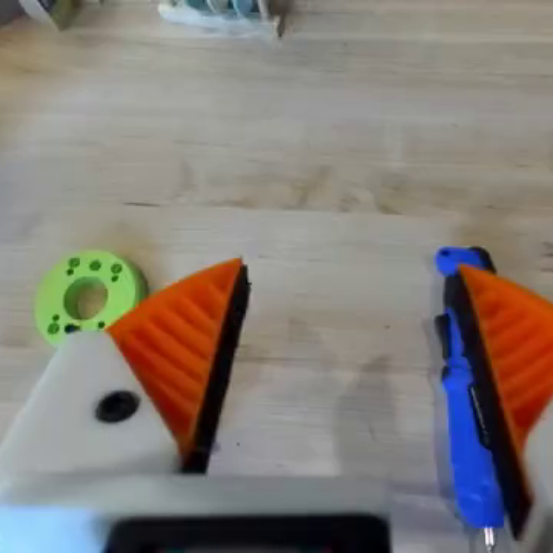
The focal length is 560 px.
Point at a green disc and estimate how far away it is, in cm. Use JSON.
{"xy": [91, 269], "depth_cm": 47.7}
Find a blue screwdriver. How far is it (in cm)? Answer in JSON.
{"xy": [473, 469], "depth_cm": 38.2}
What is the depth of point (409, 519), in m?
0.413
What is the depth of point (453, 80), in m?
0.530
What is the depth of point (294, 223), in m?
0.495
